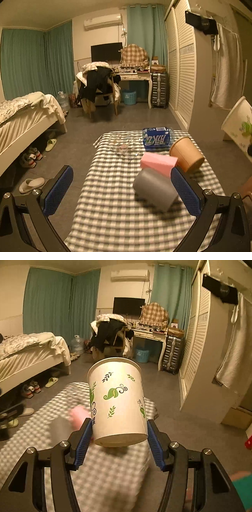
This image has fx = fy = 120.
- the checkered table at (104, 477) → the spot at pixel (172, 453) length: 23.3 centimeters
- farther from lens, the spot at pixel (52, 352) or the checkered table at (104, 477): the spot at pixel (52, 352)
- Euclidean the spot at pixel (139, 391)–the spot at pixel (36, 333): 319.3 centimeters
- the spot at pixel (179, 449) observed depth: 6.9 centimeters
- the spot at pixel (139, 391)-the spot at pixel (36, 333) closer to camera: the spot at pixel (139, 391)
